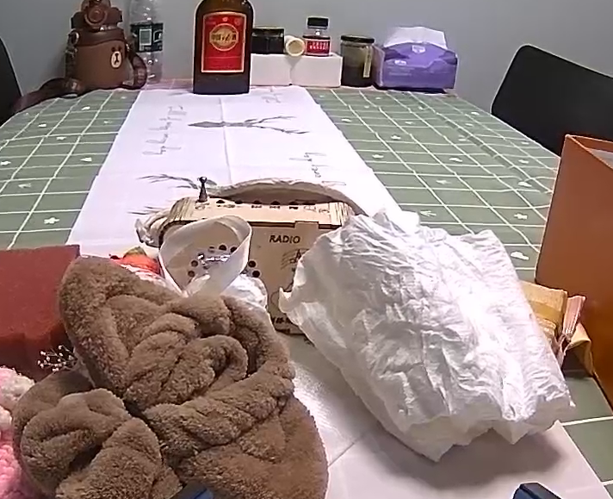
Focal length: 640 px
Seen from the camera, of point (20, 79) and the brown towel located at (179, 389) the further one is point (20, 79).
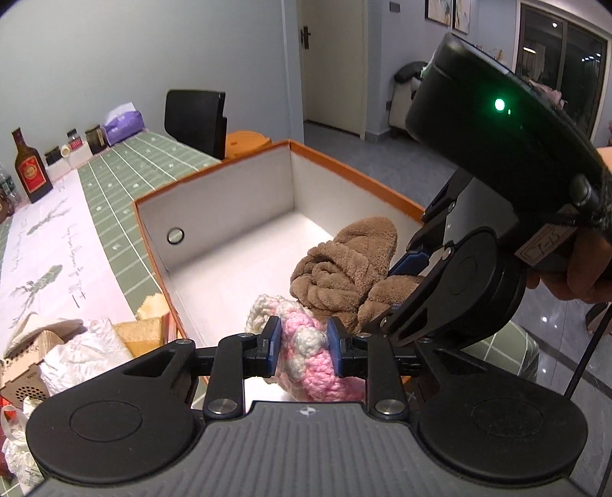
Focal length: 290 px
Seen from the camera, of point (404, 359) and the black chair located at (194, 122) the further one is the black chair located at (194, 122).
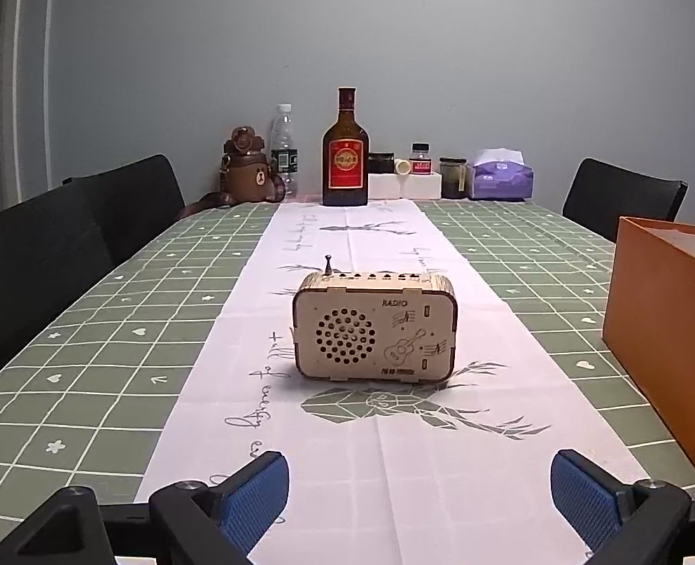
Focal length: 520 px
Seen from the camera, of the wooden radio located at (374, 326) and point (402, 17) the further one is point (402, 17).
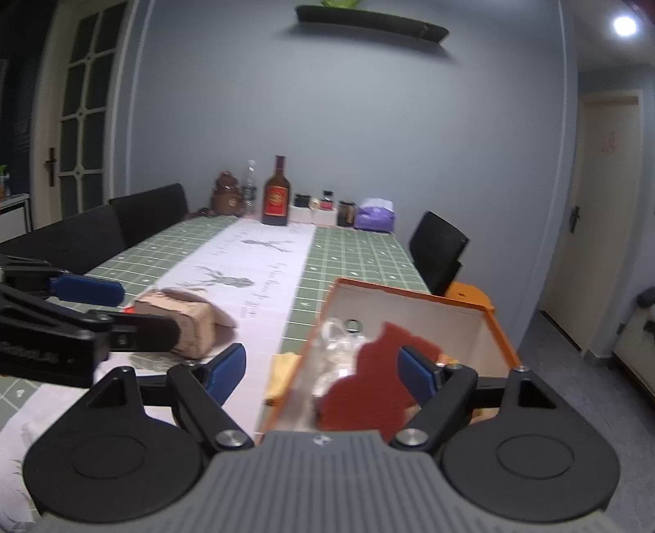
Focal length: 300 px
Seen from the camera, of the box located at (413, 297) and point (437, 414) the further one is the box located at (413, 297).
